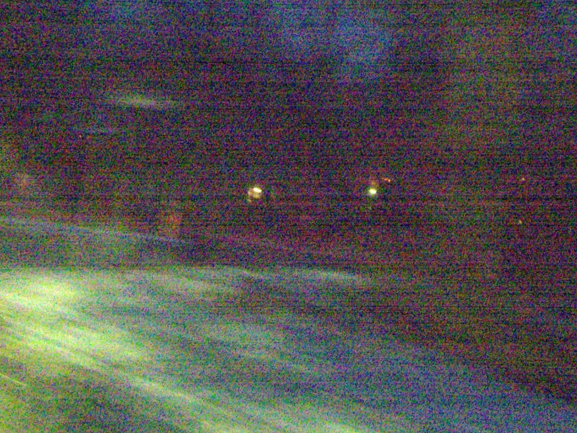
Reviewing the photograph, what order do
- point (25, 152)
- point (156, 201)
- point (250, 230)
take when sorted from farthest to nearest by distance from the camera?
point (250, 230), point (25, 152), point (156, 201)

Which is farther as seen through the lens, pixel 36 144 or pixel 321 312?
pixel 36 144

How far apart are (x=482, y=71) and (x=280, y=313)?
3.25m

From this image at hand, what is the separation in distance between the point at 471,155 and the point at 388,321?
1845 mm

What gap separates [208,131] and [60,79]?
7307 mm

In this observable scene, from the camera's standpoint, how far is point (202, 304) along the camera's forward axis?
6.94 m

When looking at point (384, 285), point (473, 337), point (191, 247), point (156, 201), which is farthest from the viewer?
point (191, 247)

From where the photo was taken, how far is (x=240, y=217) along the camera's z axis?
29.8 meters

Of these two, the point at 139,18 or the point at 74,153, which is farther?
the point at 74,153

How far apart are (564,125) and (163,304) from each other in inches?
172

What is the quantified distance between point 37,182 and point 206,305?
22008mm

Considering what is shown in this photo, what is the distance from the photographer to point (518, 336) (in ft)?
23.5

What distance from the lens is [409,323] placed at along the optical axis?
6725mm

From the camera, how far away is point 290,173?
95.8 ft

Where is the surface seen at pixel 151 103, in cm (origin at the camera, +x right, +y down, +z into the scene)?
(-150, -122, 744)

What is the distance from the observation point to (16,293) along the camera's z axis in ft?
23.8

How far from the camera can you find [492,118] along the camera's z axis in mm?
6297

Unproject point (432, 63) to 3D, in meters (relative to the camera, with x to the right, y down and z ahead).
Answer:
(1.65, -1.68, 7.26)

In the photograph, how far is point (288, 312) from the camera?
7.21m

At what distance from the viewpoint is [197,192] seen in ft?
94.5

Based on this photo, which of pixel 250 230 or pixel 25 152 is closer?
pixel 25 152

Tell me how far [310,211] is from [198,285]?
66.6 feet

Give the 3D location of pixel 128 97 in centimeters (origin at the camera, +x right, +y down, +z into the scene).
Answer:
(-178, -130, 757)
